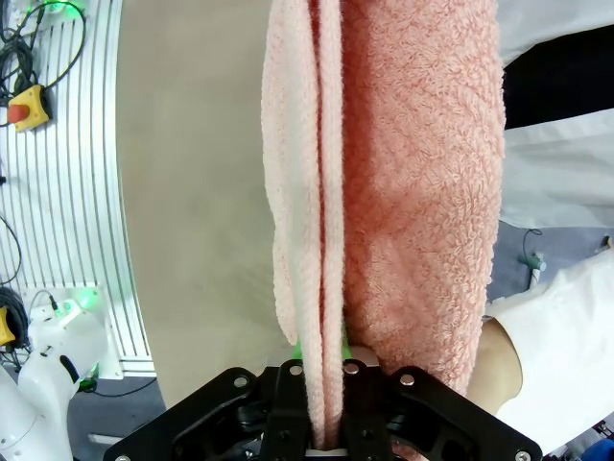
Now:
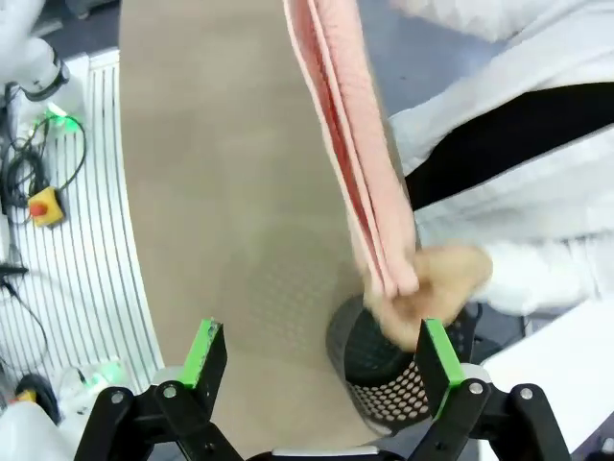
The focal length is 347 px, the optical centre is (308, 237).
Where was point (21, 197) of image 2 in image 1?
[4, 95]
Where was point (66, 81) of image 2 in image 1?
out of view
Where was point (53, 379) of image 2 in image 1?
[25, 297]
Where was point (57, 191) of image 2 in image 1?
[44, 90]
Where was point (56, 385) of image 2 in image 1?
[27, 303]
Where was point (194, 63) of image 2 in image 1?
out of view
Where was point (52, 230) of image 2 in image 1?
[35, 134]
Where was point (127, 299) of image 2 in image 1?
[110, 218]
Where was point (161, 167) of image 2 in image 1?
[164, 76]
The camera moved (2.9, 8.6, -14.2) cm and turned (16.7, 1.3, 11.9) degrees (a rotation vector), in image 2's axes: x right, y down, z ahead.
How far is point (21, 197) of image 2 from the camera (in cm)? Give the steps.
In image 1: (4, 95)
Lens distortion: too large to triangulate
Estimated depth ≈ 69.1 cm
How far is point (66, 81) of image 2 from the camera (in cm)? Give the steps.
In image 1: out of view, so can't triangulate
Estimated depth ≈ 64.7 cm
